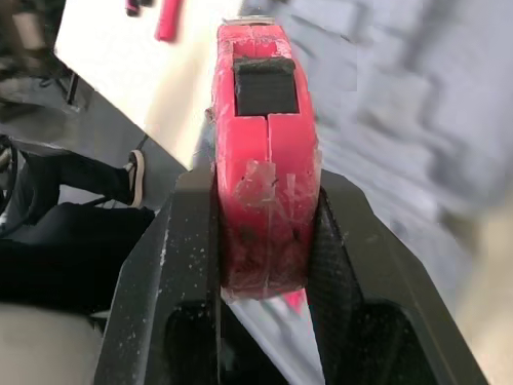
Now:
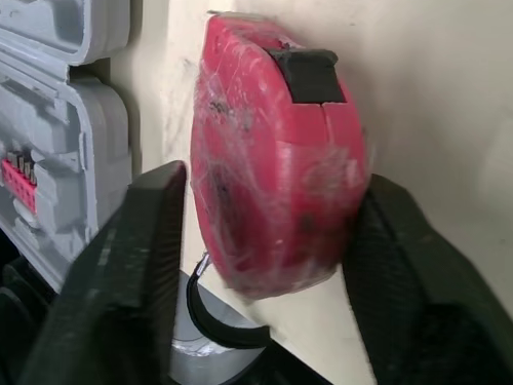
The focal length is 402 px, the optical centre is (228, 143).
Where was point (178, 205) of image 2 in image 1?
on the gripper
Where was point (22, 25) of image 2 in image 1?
[354, 139]
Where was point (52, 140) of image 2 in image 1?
hidden
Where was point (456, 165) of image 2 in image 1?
out of view
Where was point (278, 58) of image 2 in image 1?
on the gripper
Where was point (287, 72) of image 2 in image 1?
on the gripper
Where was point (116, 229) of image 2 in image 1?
on the gripper
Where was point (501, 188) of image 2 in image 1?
out of view
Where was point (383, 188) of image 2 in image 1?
on the gripper
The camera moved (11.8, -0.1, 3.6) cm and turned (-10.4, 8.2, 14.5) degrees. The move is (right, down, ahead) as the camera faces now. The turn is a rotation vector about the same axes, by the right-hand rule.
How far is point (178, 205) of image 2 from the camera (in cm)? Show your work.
Match in image 1: it moves with the camera, so can't triangulate
Depth by eye ≈ 8.6 cm
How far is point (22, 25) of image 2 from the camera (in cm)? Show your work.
Match in image 1: (354, 139)
Lens distortion: small
Without the rotation = (354, 139) rotated by (10.4, -8.2, -14.5) degrees = (282, 43)
Parallax in x = 282 − 22 = 260 px
Pixels from centre = 282 − 228 = 54 px
Depth = (focal length × move right − pixels from centre × move ahead) / parallax = (402 × 11.8 − 54 × 3.6) / 260 = (4743.6 − 194.4) / 260 = 4549.2 / 260 = 17.5 cm
